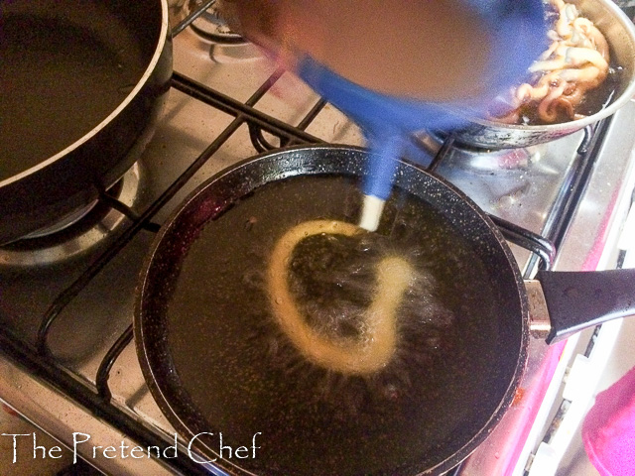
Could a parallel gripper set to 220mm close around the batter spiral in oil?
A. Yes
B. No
A

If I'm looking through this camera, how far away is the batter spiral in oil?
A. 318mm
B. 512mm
B

